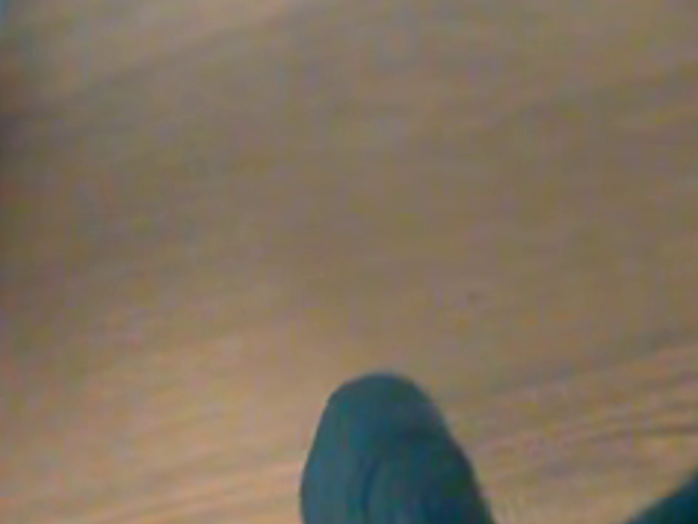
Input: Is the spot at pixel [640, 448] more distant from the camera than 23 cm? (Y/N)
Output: Y
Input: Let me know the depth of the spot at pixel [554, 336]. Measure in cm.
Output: Along the camera's viewing axis, the spot at pixel [554, 336] is 40.3 cm out.
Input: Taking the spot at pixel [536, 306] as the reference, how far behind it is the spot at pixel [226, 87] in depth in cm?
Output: Relative to the camera, the spot at pixel [226, 87] is deeper than the spot at pixel [536, 306] by 11.2 cm.
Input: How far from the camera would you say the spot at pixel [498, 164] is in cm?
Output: The spot at pixel [498, 164] appears at a camera distance of 43.8 cm.
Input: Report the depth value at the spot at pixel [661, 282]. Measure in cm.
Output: The estimated depth of the spot at pixel [661, 282] from the camera is 38.9 cm.
